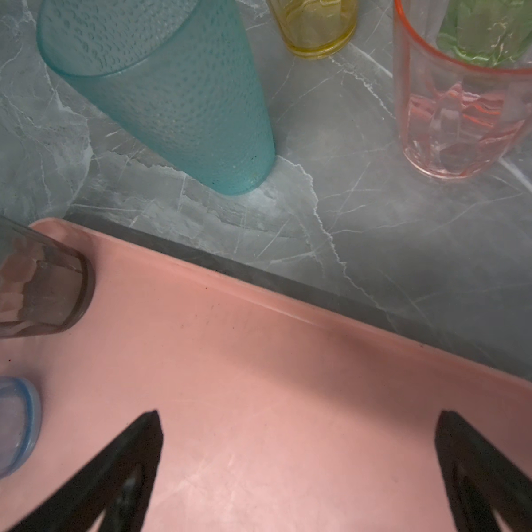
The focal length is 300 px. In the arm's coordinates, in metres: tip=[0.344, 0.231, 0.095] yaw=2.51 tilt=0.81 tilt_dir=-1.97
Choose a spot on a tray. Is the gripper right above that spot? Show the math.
Tray: pixel (298, 400)
Spot straight below the gripper: (325, 398)
Offset right in the image ≈ -0.016 m
Offset up in the image ≈ 0.000 m
Image right, in the arm's axes = (cos(yaw), sin(yaw)) = (cos(2.51), sin(2.51)) = (-0.807, 0.590)
Image up, in the arm's axes = (-sin(yaw), cos(yaw)) = (-0.590, -0.807)
Move = offset right * image right + offset up * image up = -0.016 * (-0.807, 0.590) + 0.000 * (-0.590, -0.807) = (0.013, -0.009) m
Goal = tip + move = (0.344, 0.231) + (0.013, -0.009) = (0.357, 0.222) m
Distance to move = sqrt(0.013^2 + (-0.009)^2) = 0.016 m
Lined up (within 0.02 m)? 0.016 < 0.02, so yes
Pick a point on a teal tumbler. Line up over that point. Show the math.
Teal tumbler: pixel (157, 60)
Spot straight below the gripper: (325, 398)
Offset right in the image ≈ -0.039 m
Offset up in the image ≈ 0.113 m
Image right, in the arm's axes = (cos(yaw), sin(yaw)) = (cos(2.51), sin(2.51)) = (-0.807, 0.590)
Image up, in the arm's axes = (-sin(yaw), cos(yaw)) = (-0.590, -0.807)
Move = offset right * image right + offset up * image up = -0.039 * (-0.807, 0.590) + 0.113 * (-0.590, -0.807) = (-0.035, -0.114) m
Goal = tip + move = (0.344, 0.231) + (-0.035, -0.114) = (0.309, 0.117) m
Distance to move = sqrt((-0.035)^2 + (-0.114)^2) = 0.119 m
Lined up already (within 0.02 m)? 0.119 >= 0.02, so no
